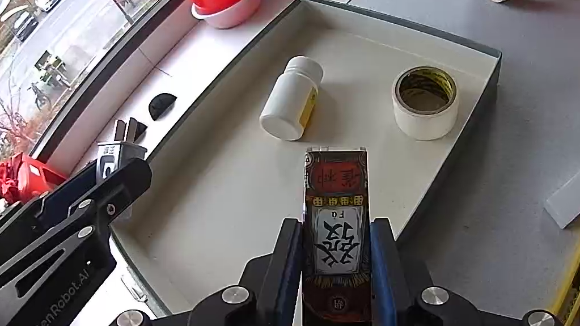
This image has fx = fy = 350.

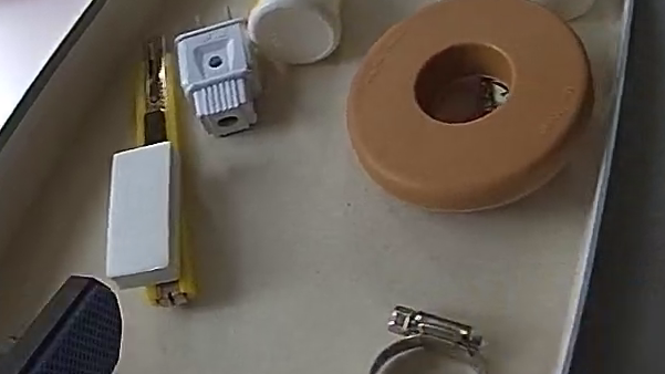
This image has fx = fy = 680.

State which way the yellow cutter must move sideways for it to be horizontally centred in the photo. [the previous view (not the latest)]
Left
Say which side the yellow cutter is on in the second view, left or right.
Left
